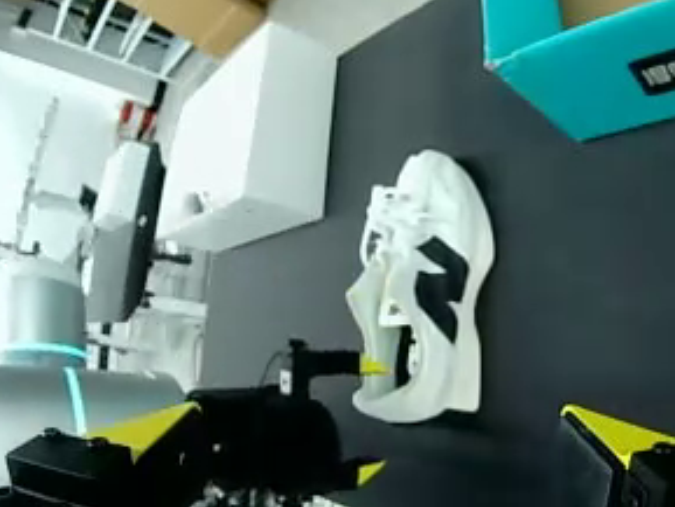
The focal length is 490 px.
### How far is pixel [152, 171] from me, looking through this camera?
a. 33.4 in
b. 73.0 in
b

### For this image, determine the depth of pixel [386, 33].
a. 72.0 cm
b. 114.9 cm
a

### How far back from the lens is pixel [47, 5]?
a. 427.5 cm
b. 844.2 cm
a

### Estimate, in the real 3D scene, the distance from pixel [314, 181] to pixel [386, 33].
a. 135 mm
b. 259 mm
b

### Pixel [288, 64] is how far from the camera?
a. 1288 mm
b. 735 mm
b

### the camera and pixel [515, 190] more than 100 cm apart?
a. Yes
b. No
b

